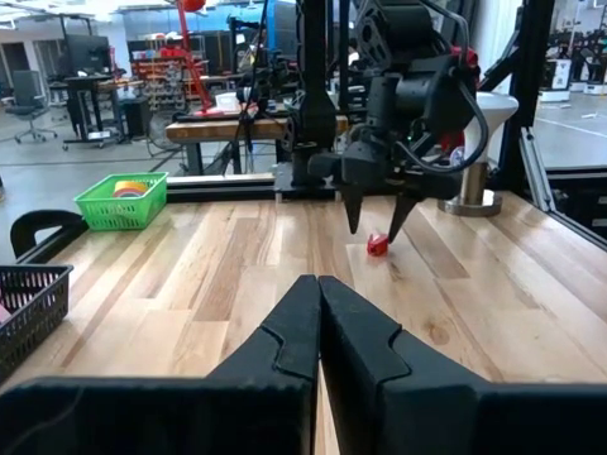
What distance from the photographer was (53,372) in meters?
0.344

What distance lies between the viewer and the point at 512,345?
0.373 m

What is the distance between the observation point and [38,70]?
4.157 m

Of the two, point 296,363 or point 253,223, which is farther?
point 253,223

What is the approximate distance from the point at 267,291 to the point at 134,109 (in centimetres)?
402.2

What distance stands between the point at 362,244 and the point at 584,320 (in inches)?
10.39

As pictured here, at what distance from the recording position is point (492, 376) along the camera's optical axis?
33.7 centimetres

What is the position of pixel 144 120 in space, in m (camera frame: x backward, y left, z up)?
(-3.968, 1.575, 1.058)

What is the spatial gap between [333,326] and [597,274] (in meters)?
0.525

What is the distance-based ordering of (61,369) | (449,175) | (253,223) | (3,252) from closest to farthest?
(61,369), (449,175), (253,223), (3,252)

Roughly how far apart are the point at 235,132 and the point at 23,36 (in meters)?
3.586

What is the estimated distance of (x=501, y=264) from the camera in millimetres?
518

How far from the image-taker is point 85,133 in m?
4.098

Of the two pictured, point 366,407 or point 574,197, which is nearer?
point 366,407

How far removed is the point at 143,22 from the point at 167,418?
4504 mm

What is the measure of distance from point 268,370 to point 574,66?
542.7 cm

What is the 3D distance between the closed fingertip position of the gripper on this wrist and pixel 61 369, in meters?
0.337

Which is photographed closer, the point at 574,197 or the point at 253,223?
the point at 253,223

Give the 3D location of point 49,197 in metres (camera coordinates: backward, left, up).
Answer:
(-2.944, 1.900, 0.223)

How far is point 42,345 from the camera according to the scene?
0.377 meters

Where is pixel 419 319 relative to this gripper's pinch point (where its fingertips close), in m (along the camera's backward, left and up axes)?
(-0.303, -0.111, -0.071)

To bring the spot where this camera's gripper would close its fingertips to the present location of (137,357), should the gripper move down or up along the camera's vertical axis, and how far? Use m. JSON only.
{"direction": "down", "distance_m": 0.098}

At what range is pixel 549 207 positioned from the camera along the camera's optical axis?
2.222 ft

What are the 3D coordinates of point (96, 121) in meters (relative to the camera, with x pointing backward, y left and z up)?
(-4.153, 2.165, 1.105)

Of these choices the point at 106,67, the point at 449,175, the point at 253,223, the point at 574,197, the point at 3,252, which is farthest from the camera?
the point at 106,67

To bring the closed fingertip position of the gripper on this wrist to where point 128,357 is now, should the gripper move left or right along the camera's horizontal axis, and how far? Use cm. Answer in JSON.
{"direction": "left", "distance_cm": 16.3}

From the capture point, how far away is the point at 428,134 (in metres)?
0.449
